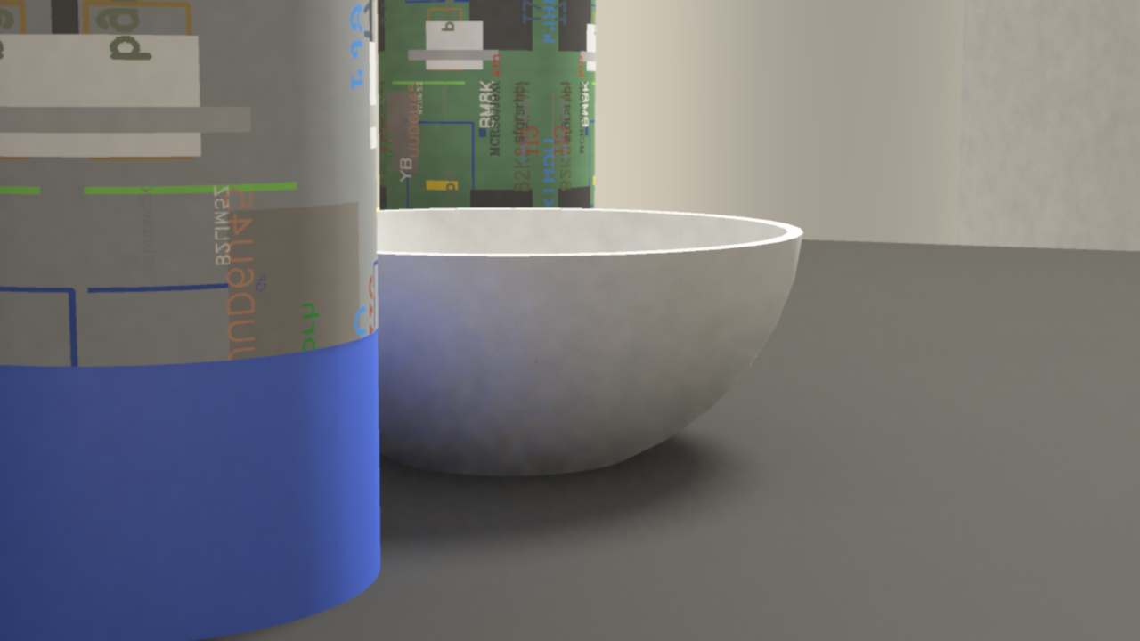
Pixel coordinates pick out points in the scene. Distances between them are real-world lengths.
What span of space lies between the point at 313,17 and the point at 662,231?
183mm

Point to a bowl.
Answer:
[565,330]

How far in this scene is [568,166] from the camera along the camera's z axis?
472 millimetres

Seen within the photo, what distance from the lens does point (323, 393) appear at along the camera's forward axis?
0.261m

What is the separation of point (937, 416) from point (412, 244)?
134 millimetres

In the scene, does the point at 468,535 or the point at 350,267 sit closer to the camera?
the point at 350,267

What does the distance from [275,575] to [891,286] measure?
478 millimetres

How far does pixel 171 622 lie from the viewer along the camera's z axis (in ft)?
0.817

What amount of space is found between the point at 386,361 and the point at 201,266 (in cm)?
8.7

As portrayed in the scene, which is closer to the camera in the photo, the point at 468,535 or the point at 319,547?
the point at 319,547

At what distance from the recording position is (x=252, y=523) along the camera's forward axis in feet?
0.831

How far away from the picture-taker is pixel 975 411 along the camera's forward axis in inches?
16.90

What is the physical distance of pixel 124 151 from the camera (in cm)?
23.9

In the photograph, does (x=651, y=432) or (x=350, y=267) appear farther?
(x=651, y=432)

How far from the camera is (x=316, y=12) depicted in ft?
0.831

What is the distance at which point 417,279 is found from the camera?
319 millimetres

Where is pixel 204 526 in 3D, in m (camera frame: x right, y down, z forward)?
(-0.052, 0.029, 0.249)

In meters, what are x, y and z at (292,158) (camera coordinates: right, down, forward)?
(-0.040, -0.023, 0.252)
